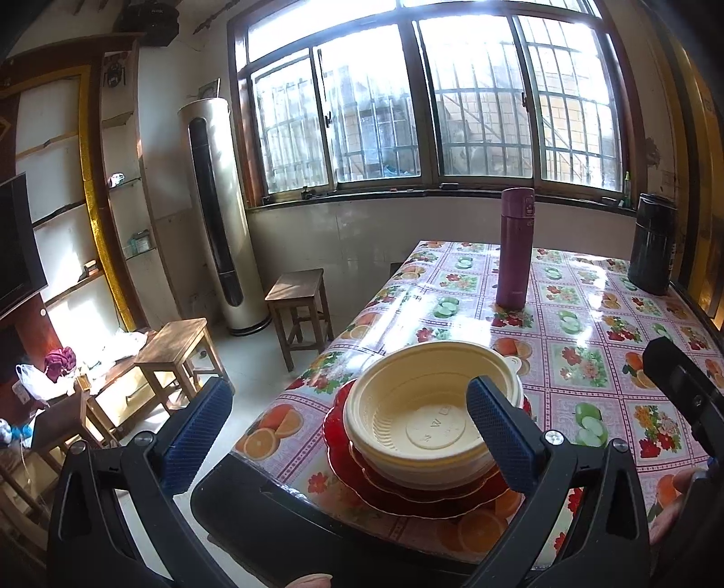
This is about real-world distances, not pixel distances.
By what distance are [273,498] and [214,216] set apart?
70.33 inches

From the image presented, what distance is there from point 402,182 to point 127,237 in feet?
5.823

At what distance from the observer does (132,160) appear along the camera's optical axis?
4.049 feet

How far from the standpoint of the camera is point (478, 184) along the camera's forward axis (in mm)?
1345

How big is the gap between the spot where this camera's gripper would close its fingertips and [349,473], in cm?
13.0

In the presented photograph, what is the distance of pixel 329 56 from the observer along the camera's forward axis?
1340 millimetres

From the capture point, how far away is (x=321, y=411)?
0.309 meters

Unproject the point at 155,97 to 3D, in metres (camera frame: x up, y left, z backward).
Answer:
(1.433, 1.381, -1.240)

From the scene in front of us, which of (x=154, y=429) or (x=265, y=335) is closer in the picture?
(x=154, y=429)

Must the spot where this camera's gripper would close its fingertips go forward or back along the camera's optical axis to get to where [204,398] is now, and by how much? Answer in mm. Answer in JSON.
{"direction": "back", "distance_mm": 42}

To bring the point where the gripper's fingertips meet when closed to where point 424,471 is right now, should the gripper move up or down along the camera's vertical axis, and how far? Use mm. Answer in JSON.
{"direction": "down", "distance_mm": 76}

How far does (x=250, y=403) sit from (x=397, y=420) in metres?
1.311

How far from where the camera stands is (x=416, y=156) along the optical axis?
1504mm

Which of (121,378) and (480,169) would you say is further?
(480,169)

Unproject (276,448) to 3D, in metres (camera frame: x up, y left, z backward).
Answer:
(-0.163, 0.077, -0.263)

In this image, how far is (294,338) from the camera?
1.690m

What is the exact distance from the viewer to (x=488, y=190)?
1.316 m

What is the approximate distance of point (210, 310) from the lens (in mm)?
2062

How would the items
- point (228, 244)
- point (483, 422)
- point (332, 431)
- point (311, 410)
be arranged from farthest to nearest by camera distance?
point (228, 244), point (311, 410), point (332, 431), point (483, 422)

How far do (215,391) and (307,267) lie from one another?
190.3 centimetres

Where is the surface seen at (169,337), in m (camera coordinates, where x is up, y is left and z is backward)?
(-0.190, 0.830, -1.103)

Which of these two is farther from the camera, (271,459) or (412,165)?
(412,165)

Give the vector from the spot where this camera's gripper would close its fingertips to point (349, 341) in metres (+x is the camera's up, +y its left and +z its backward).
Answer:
(-0.035, -0.002, -0.304)

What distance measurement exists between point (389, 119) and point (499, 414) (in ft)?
5.872

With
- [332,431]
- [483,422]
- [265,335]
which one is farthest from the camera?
[265,335]

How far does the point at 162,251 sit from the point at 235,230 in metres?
0.532

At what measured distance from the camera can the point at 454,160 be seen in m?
1.438
